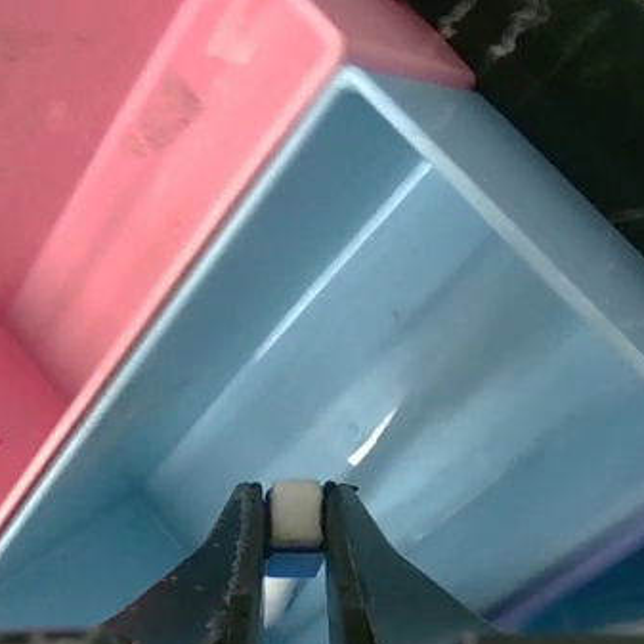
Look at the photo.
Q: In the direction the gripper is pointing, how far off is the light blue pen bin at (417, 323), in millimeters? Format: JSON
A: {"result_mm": 52}
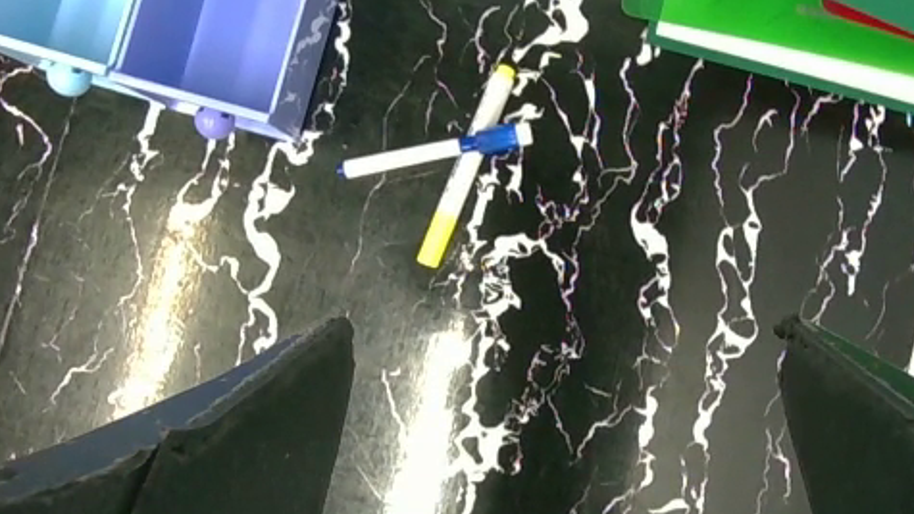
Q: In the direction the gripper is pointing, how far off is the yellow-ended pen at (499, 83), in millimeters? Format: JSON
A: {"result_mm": 265}
